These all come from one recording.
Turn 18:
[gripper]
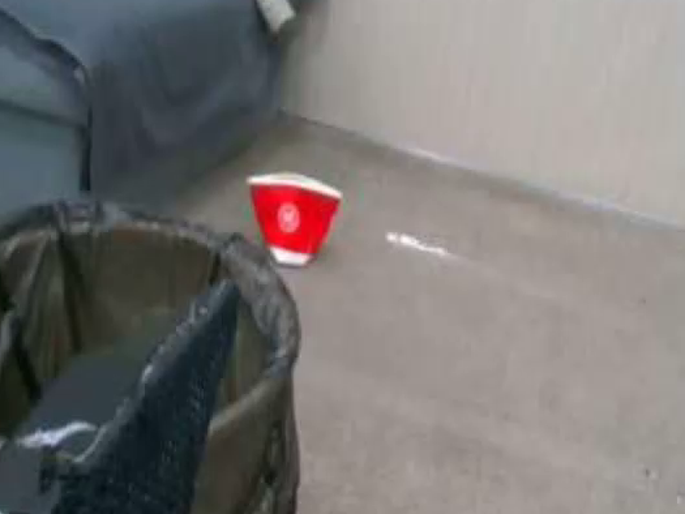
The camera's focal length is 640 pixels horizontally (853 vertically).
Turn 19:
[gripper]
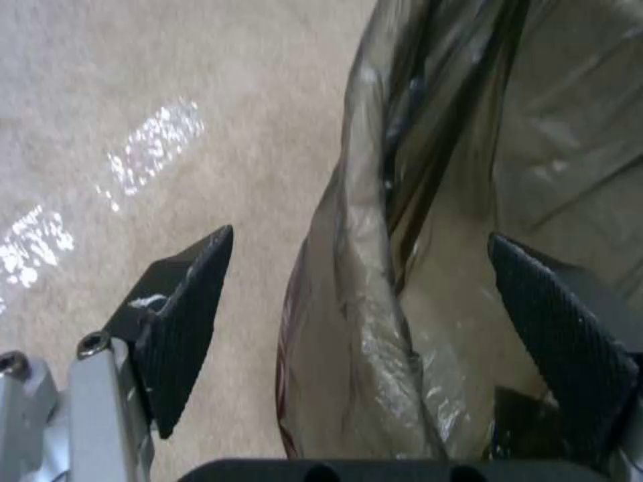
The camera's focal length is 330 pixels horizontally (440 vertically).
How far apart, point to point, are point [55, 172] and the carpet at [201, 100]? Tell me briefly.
Best guess: 14.3 centimetres.

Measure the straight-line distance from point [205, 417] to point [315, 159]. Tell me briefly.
~22.6 centimetres

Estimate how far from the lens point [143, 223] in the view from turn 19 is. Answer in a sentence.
Its depth is about 29.3 centimetres.

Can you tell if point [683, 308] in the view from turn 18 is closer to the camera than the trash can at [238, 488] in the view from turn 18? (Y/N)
N.

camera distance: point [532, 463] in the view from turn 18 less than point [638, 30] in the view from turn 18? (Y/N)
Y.

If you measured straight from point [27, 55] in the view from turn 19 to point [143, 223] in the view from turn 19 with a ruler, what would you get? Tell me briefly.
17.8 centimetres

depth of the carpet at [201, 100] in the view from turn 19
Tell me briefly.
About 35.5 centimetres.

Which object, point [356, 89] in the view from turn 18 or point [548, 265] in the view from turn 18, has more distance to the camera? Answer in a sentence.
I'd go with point [356, 89] in the view from turn 18.

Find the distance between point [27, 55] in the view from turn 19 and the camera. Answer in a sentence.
It's 31.7 centimetres away.

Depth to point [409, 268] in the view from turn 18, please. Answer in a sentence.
Its depth is about 114.8 centimetres.

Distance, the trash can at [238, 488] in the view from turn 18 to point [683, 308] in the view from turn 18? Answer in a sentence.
My estimate is 102.7 centimetres.

